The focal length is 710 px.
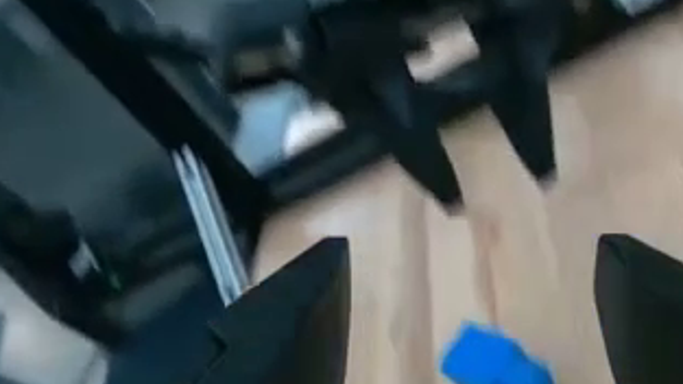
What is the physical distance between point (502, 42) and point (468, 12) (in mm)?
21

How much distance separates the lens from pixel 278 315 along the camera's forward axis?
0.078 m

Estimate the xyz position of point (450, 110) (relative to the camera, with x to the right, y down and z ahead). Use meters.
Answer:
(0.099, -0.074, 0.623)

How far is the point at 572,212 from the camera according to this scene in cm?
46.4

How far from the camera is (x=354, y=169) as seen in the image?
676 millimetres

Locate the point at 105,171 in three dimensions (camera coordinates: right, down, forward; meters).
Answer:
(-0.393, -0.037, 1.223)

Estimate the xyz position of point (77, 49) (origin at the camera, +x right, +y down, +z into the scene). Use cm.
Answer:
(-21.8, -12.0, 60.0)

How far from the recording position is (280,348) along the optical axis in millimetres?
71

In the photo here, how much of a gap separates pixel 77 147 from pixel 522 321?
3.175ft

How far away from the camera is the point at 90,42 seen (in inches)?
23.49

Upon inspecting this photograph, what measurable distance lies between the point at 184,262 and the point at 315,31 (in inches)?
20.72

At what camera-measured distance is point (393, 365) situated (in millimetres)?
469

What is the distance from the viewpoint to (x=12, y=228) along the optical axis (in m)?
0.752

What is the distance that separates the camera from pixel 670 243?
39.6 cm

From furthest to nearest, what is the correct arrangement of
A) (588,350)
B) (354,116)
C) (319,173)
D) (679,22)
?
(319,173), (679,22), (588,350), (354,116)

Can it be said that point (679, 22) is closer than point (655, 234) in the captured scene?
No

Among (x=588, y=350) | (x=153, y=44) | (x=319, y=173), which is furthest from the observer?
(x=319, y=173)

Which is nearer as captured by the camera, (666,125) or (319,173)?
(666,125)

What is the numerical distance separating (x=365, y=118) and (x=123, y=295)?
0.589 m

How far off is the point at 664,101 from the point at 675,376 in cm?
45.7

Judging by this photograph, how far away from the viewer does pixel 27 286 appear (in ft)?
2.597

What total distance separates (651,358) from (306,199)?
62.0 centimetres

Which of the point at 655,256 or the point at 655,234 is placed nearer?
the point at 655,256
